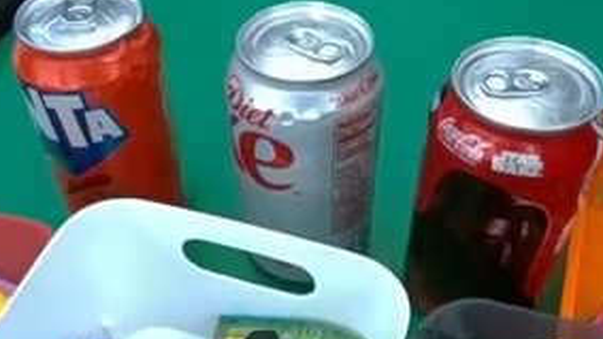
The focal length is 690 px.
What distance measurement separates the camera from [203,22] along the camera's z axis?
0.516 metres

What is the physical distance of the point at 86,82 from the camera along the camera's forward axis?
284mm

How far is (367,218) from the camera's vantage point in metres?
0.328

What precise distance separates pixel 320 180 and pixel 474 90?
0.231 ft

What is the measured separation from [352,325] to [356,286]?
22mm

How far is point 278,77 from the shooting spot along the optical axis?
26.4 cm

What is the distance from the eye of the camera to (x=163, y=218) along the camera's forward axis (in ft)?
0.893

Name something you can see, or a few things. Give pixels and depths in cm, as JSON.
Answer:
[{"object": "white bin", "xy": [192, 314], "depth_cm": 29.9}]

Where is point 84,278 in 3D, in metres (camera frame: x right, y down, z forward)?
(-0.090, 0.045, 0.276)

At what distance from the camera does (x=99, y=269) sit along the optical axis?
28.1 cm

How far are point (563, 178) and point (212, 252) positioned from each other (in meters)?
0.142

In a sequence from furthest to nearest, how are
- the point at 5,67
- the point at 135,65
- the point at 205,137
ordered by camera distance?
1. the point at 5,67
2. the point at 205,137
3. the point at 135,65

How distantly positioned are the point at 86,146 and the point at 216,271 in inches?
3.17

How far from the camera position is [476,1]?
0.528 metres

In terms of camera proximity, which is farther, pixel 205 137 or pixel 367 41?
pixel 205 137

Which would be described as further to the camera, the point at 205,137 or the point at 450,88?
the point at 205,137

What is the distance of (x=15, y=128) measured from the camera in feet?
1.422

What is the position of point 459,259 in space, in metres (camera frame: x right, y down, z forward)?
(0.065, 0.037, 0.287)
